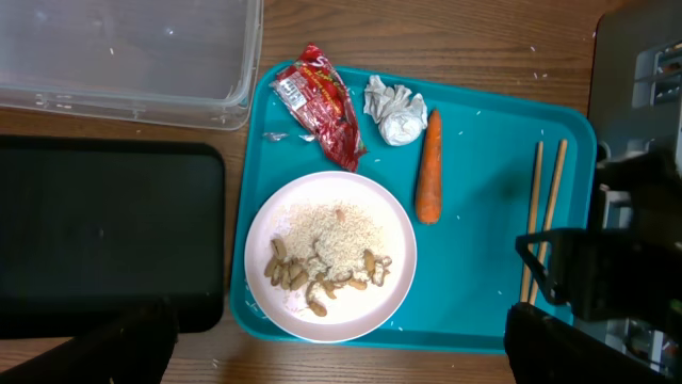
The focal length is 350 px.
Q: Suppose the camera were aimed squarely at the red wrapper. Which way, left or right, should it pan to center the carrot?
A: right
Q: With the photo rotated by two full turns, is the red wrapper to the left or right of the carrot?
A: left
